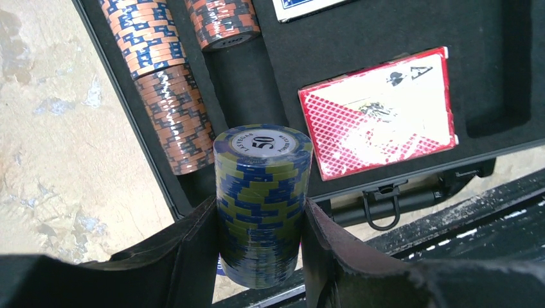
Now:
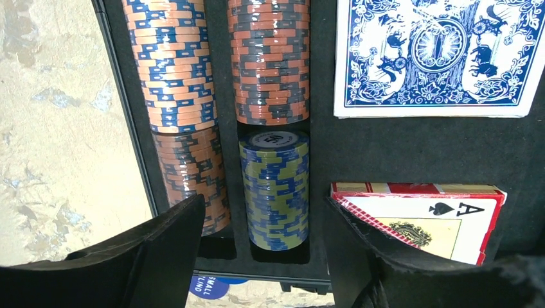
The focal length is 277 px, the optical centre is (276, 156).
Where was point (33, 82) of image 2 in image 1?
[32, 97]
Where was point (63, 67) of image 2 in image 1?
[55, 75]
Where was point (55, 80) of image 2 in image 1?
[50, 89]
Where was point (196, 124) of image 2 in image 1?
[168, 60]
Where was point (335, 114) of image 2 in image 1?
[278, 19]
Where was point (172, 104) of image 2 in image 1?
[144, 45]
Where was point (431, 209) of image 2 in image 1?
[388, 81]
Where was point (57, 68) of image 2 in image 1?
[50, 78]
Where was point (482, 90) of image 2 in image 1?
out of view
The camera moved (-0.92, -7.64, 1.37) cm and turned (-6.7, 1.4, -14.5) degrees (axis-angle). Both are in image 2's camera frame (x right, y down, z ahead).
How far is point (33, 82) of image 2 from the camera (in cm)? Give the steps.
Same point in image 1: (32, 97)
Lens distortion: small
With the camera's turn undone = (32, 97) rotated by (6.7, -1.4, 14.5) degrees = (36, -5)
Parallax in y = -5 − 82 = -87 px
Pixels from centre = -5 − 156 = -161 px
Depth = (focal length × move down − pixels from centre × move ahead) / parallax = (277 × (-7.64) − (-161) × 1.37) / (-87) = (-2116.28 − (-220.57)) / (-87) = -1895.71 / (-87) = 21.8 cm
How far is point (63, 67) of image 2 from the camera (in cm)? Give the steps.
Same point in image 1: (55, 75)
Lens distortion: small
With the camera's turn undone = (55, 75) rotated by (6.7, -1.4, 14.5) degrees = (65, -22)
Parallax in y = -22 − 67 = -89 px
Pixels from centre = -22 − 156 = -178 px
Depth = (focal length × move down − pixels from centre × move ahead) / parallax = (277 × (-7.64) − (-178) × 1.37) / (-89) = (-2116.28 − (-243.86)) / (-89) = -1872.42 / (-89) = 21.0 cm
